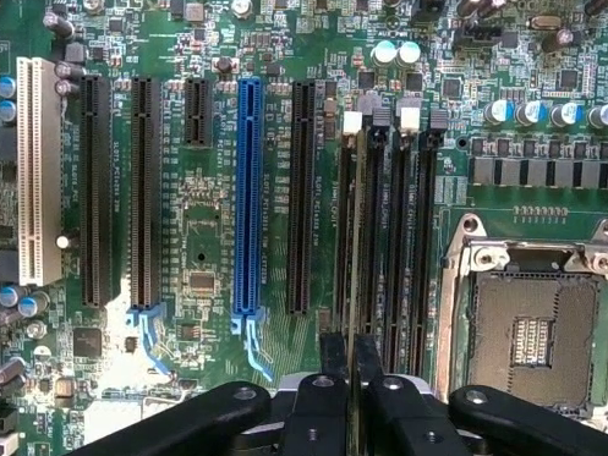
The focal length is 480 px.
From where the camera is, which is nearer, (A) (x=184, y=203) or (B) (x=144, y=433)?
(B) (x=144, y=433)

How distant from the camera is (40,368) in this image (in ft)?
0.656

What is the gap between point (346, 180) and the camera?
0.611 ft

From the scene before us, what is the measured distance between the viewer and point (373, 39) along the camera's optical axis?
0.184 meters

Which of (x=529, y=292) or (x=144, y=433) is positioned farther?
(x=529, y=292)

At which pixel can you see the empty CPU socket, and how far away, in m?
(533,338), 0.195 m

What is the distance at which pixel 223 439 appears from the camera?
0.316ft

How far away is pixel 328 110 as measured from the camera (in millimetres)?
185

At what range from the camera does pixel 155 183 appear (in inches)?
7.28

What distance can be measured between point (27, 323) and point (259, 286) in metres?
0.098

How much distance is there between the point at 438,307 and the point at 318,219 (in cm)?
6.0

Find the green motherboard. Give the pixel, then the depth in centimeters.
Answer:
(198, 232), 19.3 centimeters

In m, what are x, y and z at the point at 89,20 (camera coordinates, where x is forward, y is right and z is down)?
(0.184, -0.083, -0.081)

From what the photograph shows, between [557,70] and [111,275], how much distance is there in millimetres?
194

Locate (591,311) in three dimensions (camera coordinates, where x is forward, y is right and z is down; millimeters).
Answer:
(193, 116, 33)

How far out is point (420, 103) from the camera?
18.1 cm

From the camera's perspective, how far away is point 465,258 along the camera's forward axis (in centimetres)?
18.8

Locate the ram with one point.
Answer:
[352, 247]

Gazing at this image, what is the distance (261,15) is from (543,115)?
0.380ft
